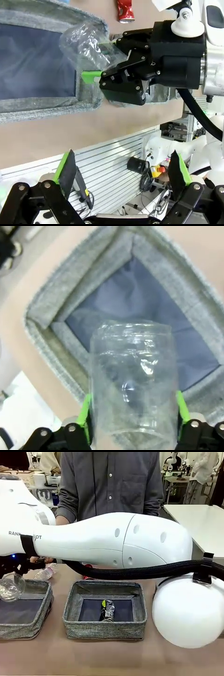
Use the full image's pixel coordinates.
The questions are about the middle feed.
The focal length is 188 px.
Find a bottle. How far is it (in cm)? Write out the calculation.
Pixel: (132, 379)
Edge pixels: (90, 392), (175, 394)
Size in the image = √((175 − 90)² + (394 − 392)²) = 85 px
Real size ≈ 5.3 cm
Distance from the camera = focal length × real size ÷ size in the image = 188 × 5.3 ÷ 85 = 11.7 cm
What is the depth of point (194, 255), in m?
0.25
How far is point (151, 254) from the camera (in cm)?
24.6
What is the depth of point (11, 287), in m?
1.31
